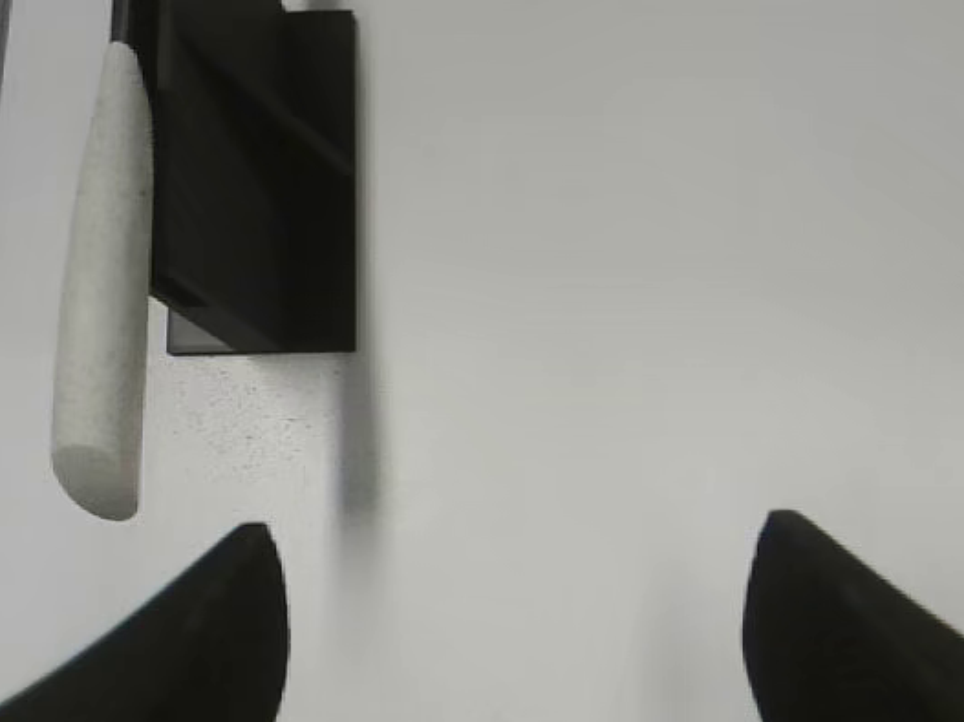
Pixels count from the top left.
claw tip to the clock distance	clock not visible
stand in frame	true
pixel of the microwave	not found
